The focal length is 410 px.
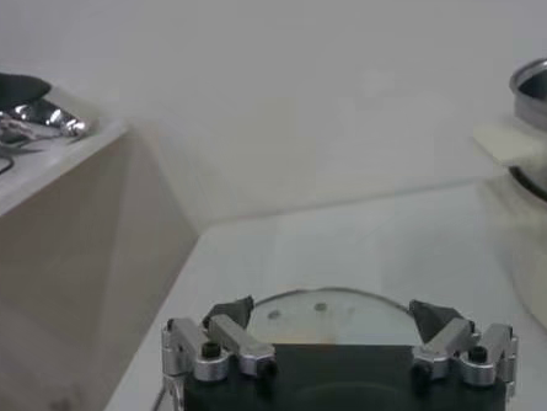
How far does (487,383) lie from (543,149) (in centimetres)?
20.0

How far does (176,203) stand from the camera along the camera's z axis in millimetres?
735

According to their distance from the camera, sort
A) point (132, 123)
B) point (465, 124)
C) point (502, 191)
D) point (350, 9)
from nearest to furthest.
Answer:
1. point (502, 191)
2. point (350, 9)
3. point (465, 124)
4. point (132, 123)

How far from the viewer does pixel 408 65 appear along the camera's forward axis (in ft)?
1.849

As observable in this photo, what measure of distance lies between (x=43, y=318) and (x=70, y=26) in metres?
0.613

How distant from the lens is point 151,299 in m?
0.845

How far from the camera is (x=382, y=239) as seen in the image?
0.552 meters

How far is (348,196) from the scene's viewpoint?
0.672m

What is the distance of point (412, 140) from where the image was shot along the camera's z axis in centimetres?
61.2

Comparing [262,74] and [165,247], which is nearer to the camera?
[262,74]

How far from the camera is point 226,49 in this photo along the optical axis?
60.0cm

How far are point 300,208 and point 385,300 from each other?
0.281 meters

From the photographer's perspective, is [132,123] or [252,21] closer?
[252,21]

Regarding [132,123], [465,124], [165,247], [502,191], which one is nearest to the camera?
[502,191]

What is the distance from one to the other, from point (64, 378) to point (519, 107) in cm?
110.1

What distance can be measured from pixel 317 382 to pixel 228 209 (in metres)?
0.591

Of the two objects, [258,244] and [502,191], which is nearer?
[502,191]

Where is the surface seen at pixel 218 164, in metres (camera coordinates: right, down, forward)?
(-0.090, -0.068, 0.687)

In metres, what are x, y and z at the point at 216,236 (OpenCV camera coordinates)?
(-0.092, 0.052, 0.684)

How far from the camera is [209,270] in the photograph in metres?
0.599

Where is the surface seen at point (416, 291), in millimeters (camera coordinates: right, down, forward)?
(164, 98, 449)

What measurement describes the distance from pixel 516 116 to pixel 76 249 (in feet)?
2.555

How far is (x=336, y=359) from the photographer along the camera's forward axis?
0.155 meters
